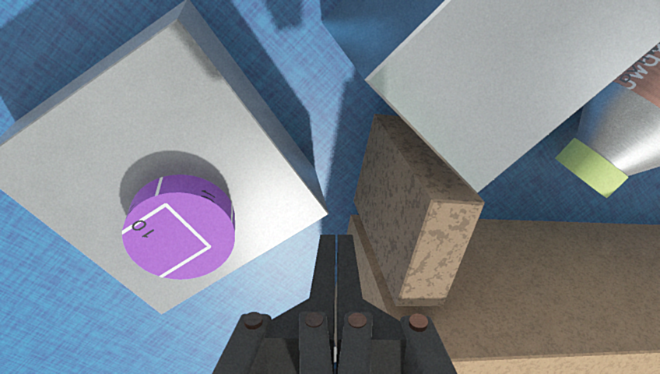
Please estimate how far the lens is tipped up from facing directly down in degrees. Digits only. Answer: 33
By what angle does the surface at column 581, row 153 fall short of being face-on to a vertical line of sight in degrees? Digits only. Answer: 77
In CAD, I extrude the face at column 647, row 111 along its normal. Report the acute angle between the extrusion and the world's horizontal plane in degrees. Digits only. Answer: 43
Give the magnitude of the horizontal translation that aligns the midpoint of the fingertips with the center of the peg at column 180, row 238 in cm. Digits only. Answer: 5
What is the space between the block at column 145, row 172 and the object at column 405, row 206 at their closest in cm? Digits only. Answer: 2
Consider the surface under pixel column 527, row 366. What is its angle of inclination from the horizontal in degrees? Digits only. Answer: 0
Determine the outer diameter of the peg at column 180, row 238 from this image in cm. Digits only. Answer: 4
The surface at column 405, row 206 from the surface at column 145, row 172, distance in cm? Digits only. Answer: 10
